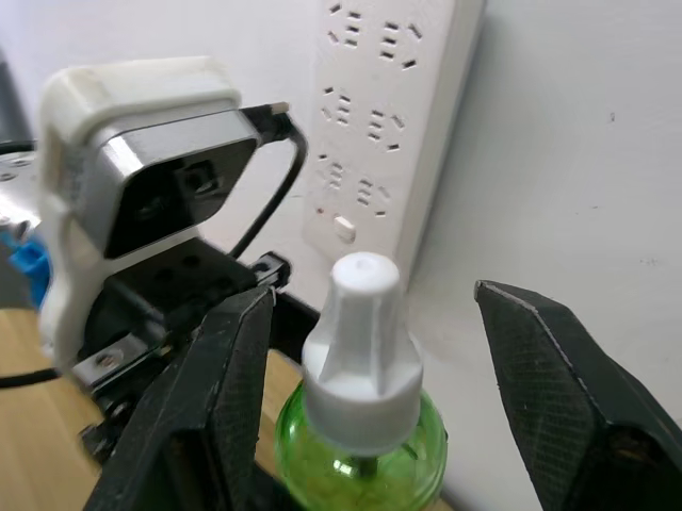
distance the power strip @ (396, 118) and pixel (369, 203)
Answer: About 5.6 cm.
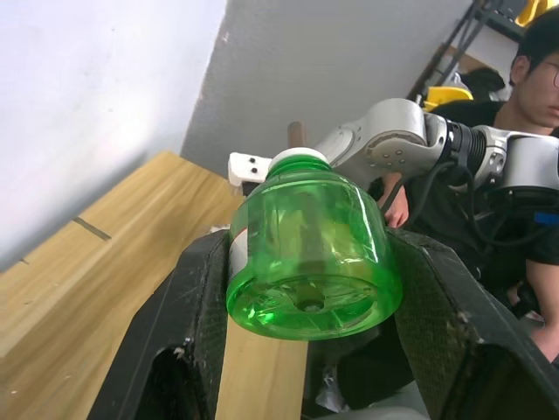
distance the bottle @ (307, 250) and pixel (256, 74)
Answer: About 67.4 cm.
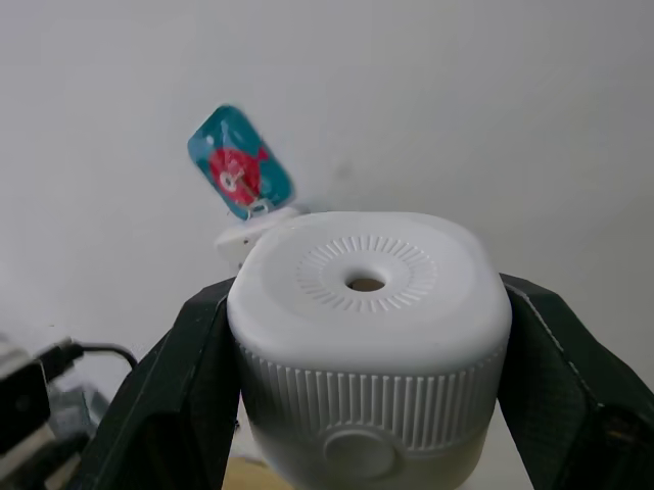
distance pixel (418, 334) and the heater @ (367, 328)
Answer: About 0.8 cm.
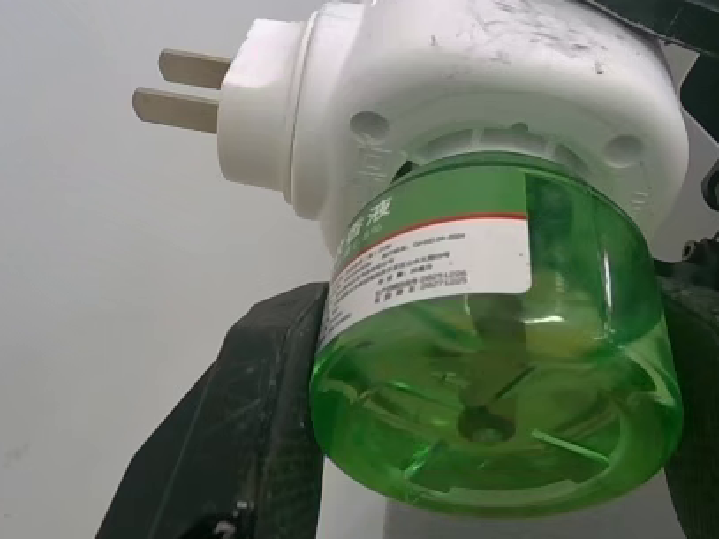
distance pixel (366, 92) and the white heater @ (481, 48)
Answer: About 1.5 cm.
